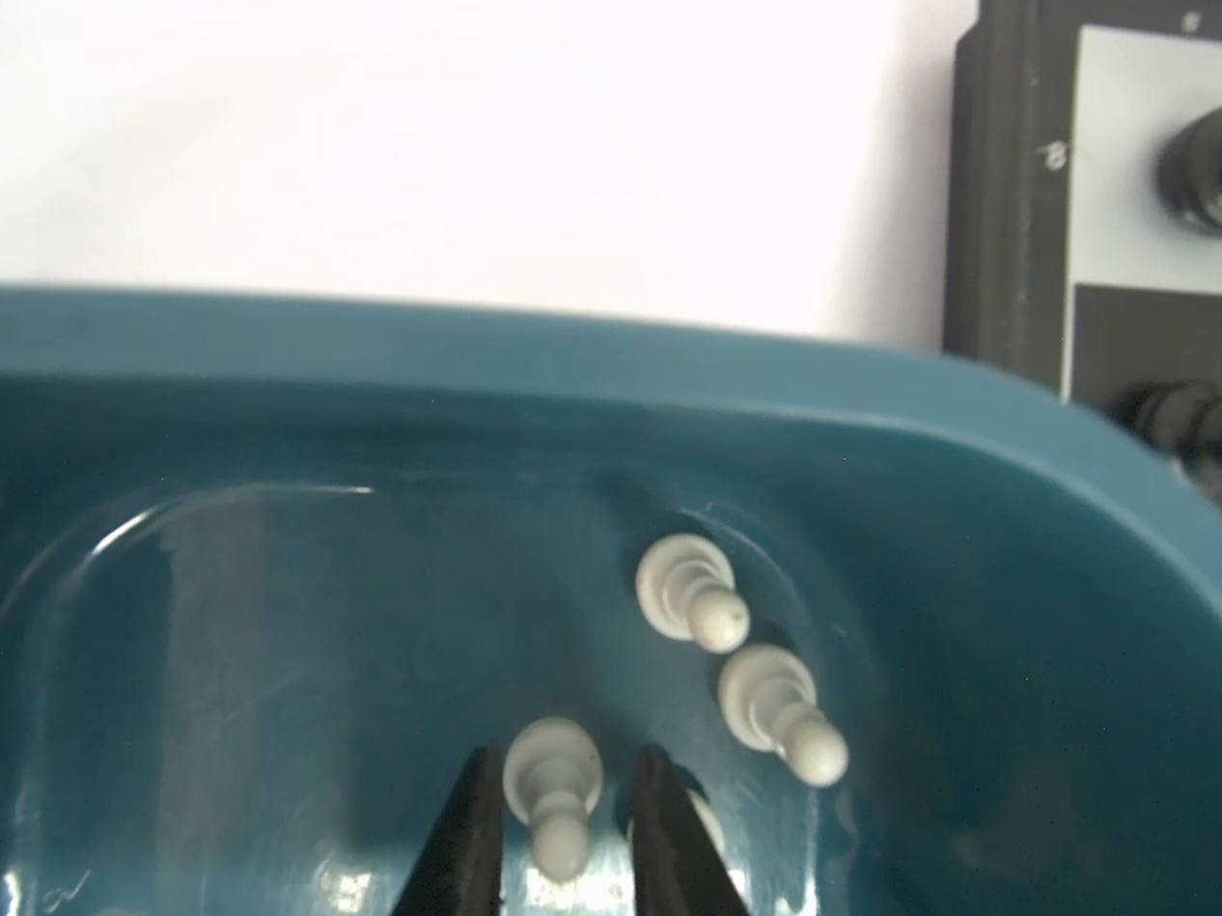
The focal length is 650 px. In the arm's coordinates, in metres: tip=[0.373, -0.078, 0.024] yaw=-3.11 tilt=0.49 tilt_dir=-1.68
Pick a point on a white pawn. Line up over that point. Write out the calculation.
White pawn: at (551, 783)
Going straight down, the gripper lands at: (564, 794)
Offset right in the picture ≈ -0.001 m
Offset up in the picture ≈ -0.002 m
Picture right, in the arm's axes = (cos(yaw), sin(yaw)) = (cos(-3.11), sin(-3.11)) = (-1.000, -0.032)
Picture up, in the arm's axes = (-sin(yaw), cos(yaw)) = (0.032, -1.000)
Move = offset right × picture right + offset up × picture up = -0.001 × (-1.000, -0.032) + (-0.002) × (0.032, -1.000) = (0.001, 0.002) m
Goal = tip + move = (0.373, -0.078) + (0.001, 0.002) = (0.374, -0.076) m
Distance to move = √(0.001² + 0.002²) = 0.002 m
Lined up before moving (within 0.02 m)? 0.002 < 0.02, so yes
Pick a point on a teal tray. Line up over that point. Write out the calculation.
Teal tray: at (355, 336)
Going straight down, the gripper lands at: (564, 794)
Offset right in the picture ≈ -0.018 m
Offset up in the picture ≈ 0.055 m
Picture right, in the arm's axes = (cos(yaw), sin(yaw)) = (cos(-3.11), sin(-3.11)) = (-1.000, -0.032)
Picture up, in the arm's axes = (-sin(yaw), cos(yaw)) = (0.032, -1.000)
Move = offset right × picture right + offset up × picture up = -0.018 × (-1.000, -0.032) + 0.055 × (0.032, -1.000) = (0.020, -0.054) m
Goal = tip + move = (0.373, -0.078) + (0.020, -0.054) = (0.393, -0.132) m
Distance to move = √(0.020² + (-0.054)²) = 0.058 m
Lined up before moving (within 0.02 m)? 0.058 ≥ 0.02, so no
